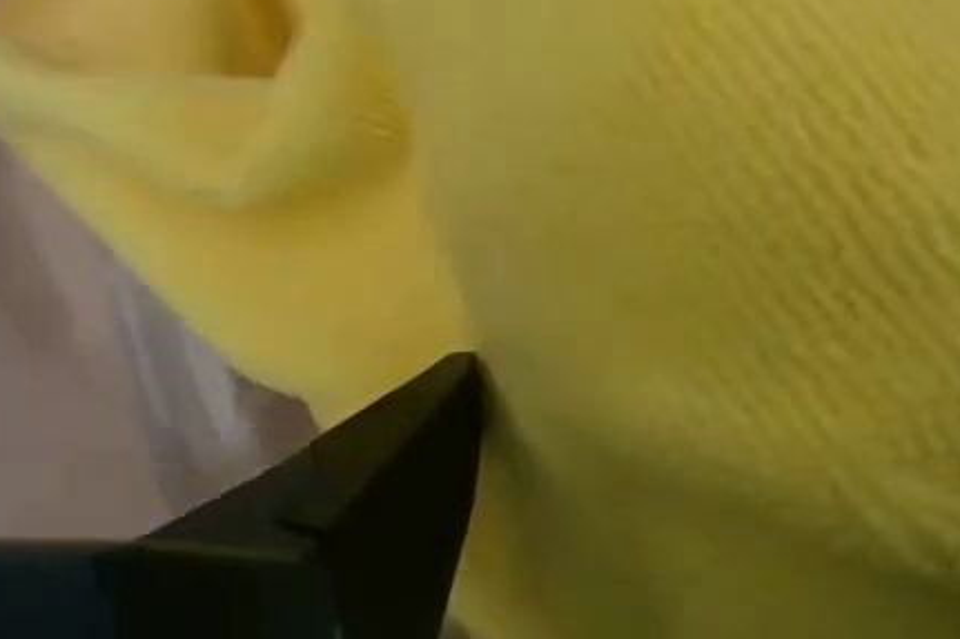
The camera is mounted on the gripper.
**Question:** what's the in-plane offset to the yellow cloth located at (624,99) from the tool tip's line
Measure in millimeters. Return JSON. Positive means right and up.
**Answer:** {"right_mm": -6, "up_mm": 46}

**Question:** How far does the camera sit from the yellow cloth located at (624,99)? Measure in millimeters. Return JSON.
**Answer:** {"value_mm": 71}

